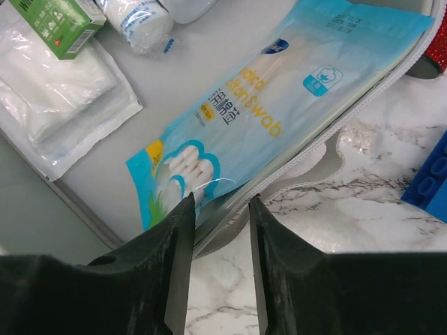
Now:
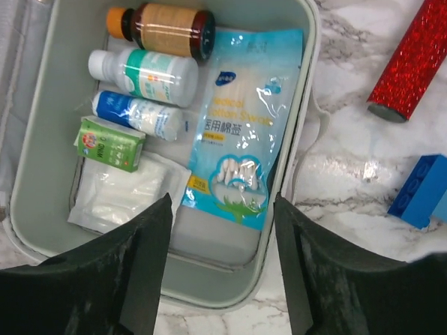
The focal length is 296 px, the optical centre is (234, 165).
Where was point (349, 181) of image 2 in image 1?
[354, 159]
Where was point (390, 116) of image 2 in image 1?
[419, 71]
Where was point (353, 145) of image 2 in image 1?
[363, 109]
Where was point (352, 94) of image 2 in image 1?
hidden
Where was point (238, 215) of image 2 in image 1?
hidden
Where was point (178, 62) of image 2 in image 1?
out of view
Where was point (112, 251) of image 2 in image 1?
on the gripper
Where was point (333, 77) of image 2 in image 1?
hidden
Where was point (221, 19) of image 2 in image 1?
out of view
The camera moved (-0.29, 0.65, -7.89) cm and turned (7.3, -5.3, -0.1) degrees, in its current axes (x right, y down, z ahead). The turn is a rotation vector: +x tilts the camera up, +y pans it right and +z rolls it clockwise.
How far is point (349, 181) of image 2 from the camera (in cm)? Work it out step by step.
In image 1: (354, 159)
Lens distortion: small
Without the rotation = (354, 159) rotated by (-7.3, 5.3, 0.1) degrees = (388, 198)
Shift in x = 388 - 349 = 39 px
Pixels from centre = 388 - 234 = 154 px
Depth = (focal length * move right - pixels from centre * move ahead) / shift = (296 * (-0.29) - 154 * (-7.89)) / 39 = (-85.84 - (-1215.06)) / 39 = 1129.22 / 39 = 29.0 cm
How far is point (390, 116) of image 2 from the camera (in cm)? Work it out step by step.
In image 1: (419, 71)
Lens distortion: small
Without the rotation = (419, 71) rotated by (-7.3, 5.3, 0.1) degrees = (453, 107)
Shift in x = 453 - 390 = 63 px
Pixels from centre = 453 - 234 = 219 px
Depth = (focal length * move right - pixels from centre * move ahead) / shift = (296 * (-0.29) - 219 * (-7.89)) / 63 = (-85.84 - (-1727.91)) / 63 = 1642.07 / 63 = 26.1 cm
